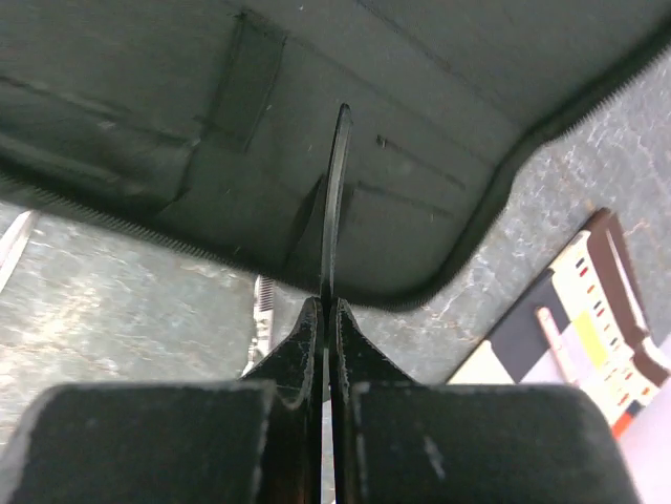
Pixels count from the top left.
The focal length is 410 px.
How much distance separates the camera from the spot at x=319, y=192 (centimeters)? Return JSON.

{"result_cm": 26.5}

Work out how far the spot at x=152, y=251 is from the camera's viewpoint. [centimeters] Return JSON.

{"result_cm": 23.1}

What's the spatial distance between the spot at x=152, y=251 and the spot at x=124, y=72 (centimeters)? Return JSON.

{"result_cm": 9.3}

